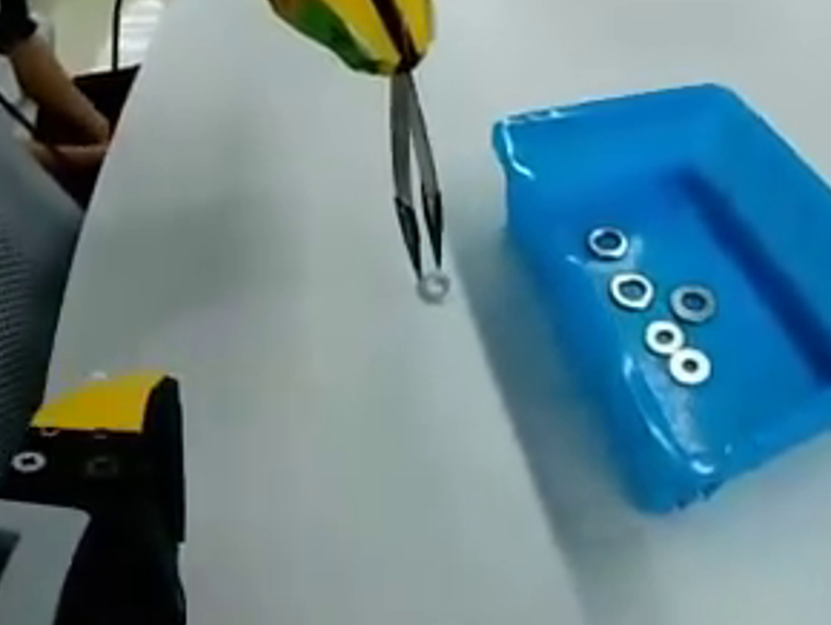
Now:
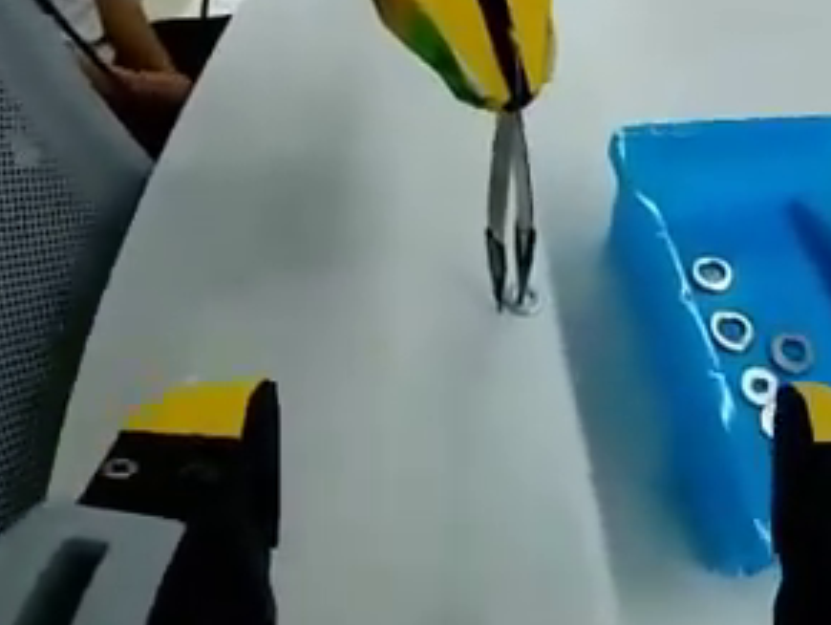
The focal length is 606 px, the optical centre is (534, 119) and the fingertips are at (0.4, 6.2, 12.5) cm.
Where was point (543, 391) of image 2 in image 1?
[462, 372]
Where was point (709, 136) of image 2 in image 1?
[590, 116]
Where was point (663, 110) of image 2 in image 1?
[547, 98]
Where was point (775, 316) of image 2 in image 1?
[672, 273]
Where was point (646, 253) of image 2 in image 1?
[542, 231]
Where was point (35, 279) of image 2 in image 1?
out of view
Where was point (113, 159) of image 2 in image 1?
[46, 214]
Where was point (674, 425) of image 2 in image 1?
[584, 385]
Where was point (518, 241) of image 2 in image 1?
[425, 206]
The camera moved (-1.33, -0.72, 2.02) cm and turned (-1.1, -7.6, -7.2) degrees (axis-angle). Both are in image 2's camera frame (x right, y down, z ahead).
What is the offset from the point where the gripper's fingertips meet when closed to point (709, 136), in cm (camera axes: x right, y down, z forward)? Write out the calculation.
Same point in image 1: (590, 116)
Lens distortion: too large to triangulate
Depth by eye ≈ 24.0 cm
Right of the camera ≈ 7.1 cm
Down from the camera ≈ 0.7 cm
From the fingertips = (right, down, depth) - fingertips = (7.1, 0.7, 24.0) - (0.4, 6.2, 12.5) = (6.7, -5.5, 11.5) cm
Would closing now pinch that exact spot? no
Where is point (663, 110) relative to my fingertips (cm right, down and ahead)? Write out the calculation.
Same point in image 1: (547, 98)
Lens distortion: too large to triangulate
Depth by eye ≈ 33.9 cm
Right of the camera = (x - centre x) · depth / focal length = (663 - 534) · 33.9 / 606 = 7.2 cm
Down from the camera = (y - centre y) · depth / focal length = (110 - 119) · 33.9 / 606 = -0.5 cm
From the fingertips = (right, down, depth) - fingertips = (7.2, -0.5, 33.9) - (0.4, 6.2, 12.5) = (6.8, -6.7, 21.4) cm
Would closing now pinch that exact spot? no
